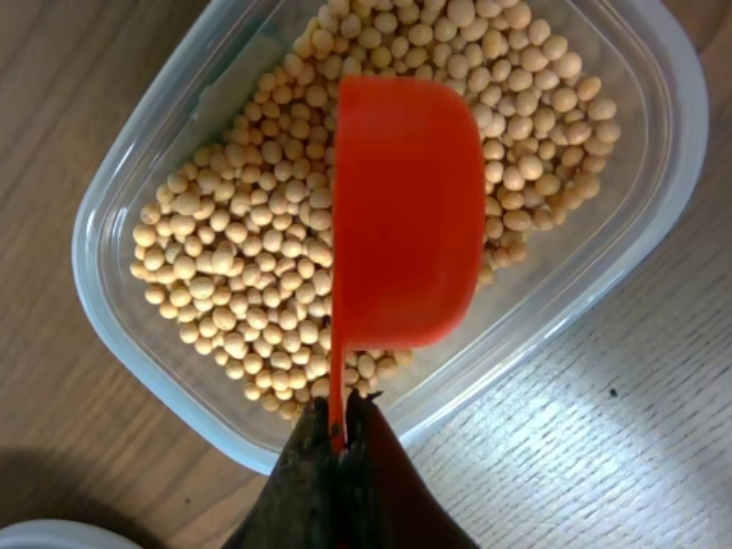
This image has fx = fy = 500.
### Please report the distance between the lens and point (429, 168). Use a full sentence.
The estimated depth of point (429, 168) from the camera is 9.3 centimetres.

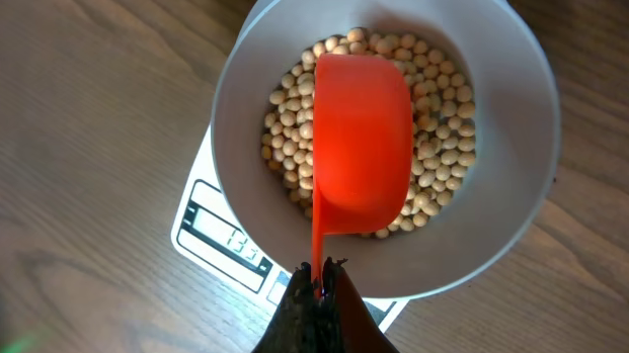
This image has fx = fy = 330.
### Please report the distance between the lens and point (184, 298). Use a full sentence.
The estimated depth of point (184, 298) from the camera is 24.9 centimetres.

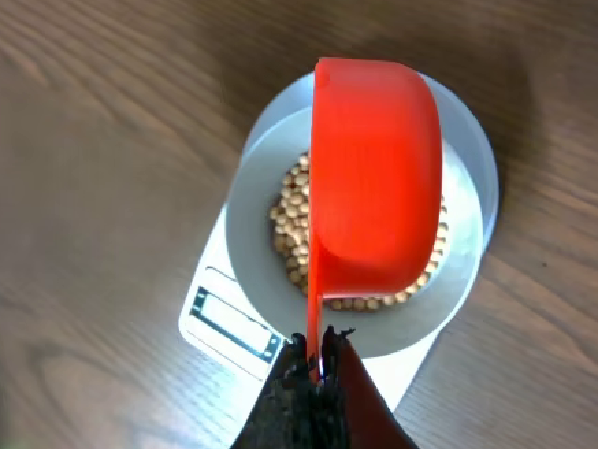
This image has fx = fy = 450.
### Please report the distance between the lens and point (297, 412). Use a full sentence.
The estimated depth of point (297, 412) from the camera is 7.0 centimetres.

